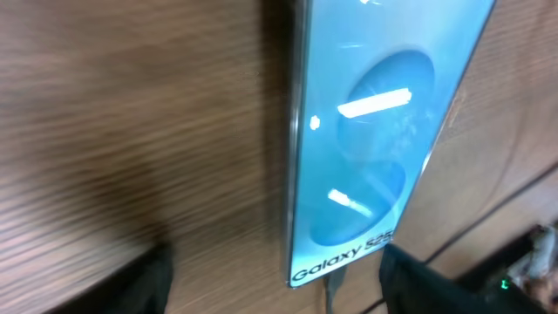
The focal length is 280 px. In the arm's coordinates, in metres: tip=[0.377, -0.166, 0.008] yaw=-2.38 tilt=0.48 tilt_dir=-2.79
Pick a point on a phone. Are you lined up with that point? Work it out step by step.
Phone: pixel (384, 49)
Where the gripper would land: (256, 219)
Error right in the image ≈ 0.035 m
Error up in the image ≈ 0.062 m
Image right, in the arm's axes = (cos(yaw), sin(yaw)) = (cos(-2.38), sin(-2.38)) = (-0.724, -0.690)
Image up, in the arm's axes = (-sin(yaw), cos(yaw)) = (0.690, -0.724)
Move = error right × image right + error up × image up = 0.035 × (-0.724, -0.690) + 0.062 × (0.690, -0.724) = (0.017, -0.069) m
Target = tip + move = (0.377, -0.166) + (0.017, -0.069) = (0.394, -0.235) m
Length of the move = √(0.017² + (-0.069)²) = 0.071 m
Lined up (within 0.02 m)? 0.071 ≥ 0.02, so no
